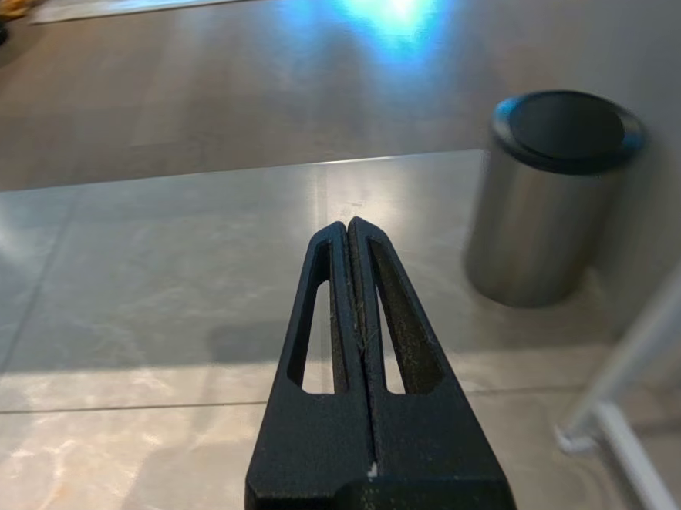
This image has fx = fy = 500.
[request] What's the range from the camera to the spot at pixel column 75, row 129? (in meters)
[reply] 1.3 m
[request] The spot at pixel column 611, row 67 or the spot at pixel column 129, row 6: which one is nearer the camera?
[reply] the spot at pixel column 611, row 67
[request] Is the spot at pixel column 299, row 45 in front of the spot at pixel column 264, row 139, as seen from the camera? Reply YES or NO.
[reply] NO
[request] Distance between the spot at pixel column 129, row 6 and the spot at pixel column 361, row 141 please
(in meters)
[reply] 1.2 m
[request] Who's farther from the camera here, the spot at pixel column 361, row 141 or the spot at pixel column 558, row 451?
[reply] the spot at pixel column 361, row 141
